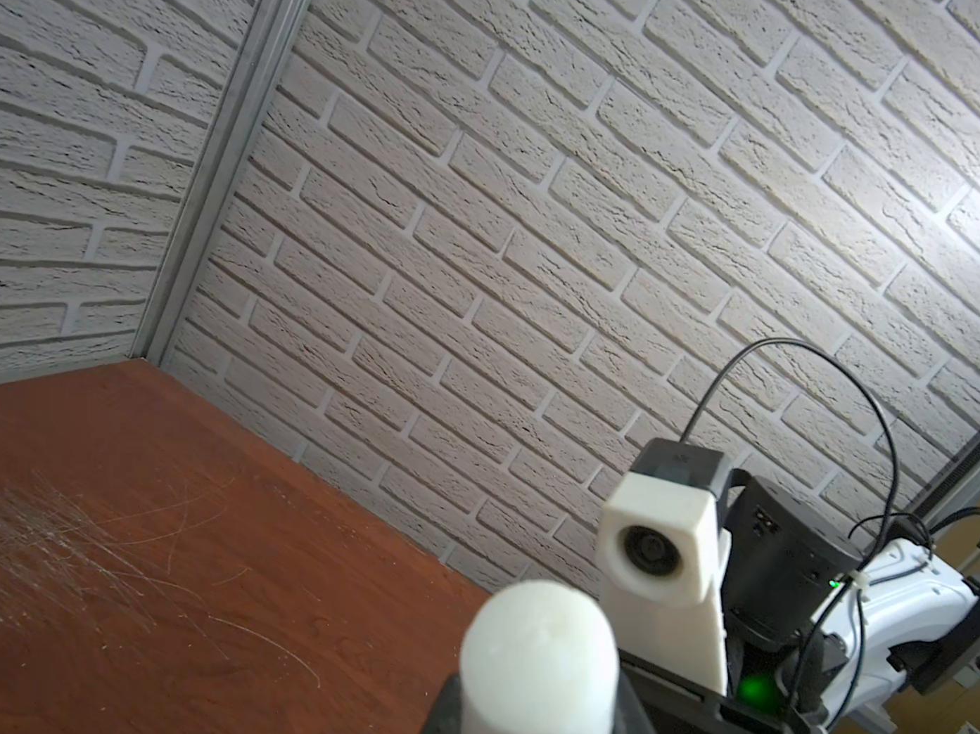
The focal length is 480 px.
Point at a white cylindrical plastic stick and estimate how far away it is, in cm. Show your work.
Location: (538, 684)
Endpoints: (460, 702), (614, 703)
Size in pixels = √((614 - 460)² + (703 - 702)²) = 154 px
Actual size ≈ 2.4 cm
Depth = focal length × actual size / size in pixels = 480 × 2.4 / 154 = 7.5 cm
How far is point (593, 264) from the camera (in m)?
0.609
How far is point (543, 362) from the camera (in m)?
0.652
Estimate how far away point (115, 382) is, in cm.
58.4
